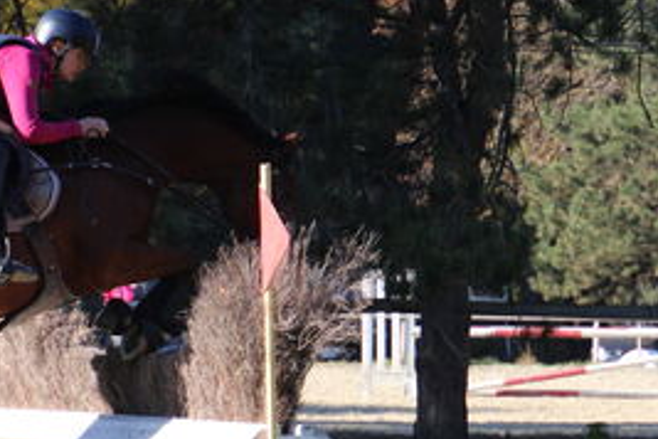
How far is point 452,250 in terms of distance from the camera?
27.6 meters

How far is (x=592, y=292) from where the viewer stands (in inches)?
3088

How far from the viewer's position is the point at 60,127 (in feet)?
49.5

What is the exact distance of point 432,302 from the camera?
29608 mm

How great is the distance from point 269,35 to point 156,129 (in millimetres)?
14055

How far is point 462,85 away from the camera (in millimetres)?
30480

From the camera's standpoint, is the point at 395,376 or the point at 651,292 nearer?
the point at 395,376

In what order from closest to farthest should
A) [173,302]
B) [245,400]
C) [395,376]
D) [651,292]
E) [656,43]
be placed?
1. [173,302]
2. [245,400]
3. [656,43]
4. [395,376]
5. [651,292]

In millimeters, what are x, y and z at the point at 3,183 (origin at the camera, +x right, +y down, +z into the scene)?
(-1182, -130, 14537)

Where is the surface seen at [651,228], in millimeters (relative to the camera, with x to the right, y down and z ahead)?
(6026, 161, 74705)

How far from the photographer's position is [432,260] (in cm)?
2752

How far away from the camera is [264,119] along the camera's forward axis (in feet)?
96.2

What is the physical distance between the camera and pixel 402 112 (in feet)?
98.0

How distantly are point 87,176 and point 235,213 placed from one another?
1.20 m

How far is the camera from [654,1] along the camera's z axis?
28.3 metres

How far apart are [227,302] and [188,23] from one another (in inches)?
451

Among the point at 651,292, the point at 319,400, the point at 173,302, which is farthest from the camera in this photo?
the point at 651,292

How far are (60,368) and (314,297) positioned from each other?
4.22 ft

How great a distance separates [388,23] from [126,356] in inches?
583

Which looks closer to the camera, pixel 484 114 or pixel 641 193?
pixel 484 114

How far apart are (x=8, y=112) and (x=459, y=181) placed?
43.8 feet

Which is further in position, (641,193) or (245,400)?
(641,193)

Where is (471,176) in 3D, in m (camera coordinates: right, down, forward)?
(1.03, -0.31, 28.79)
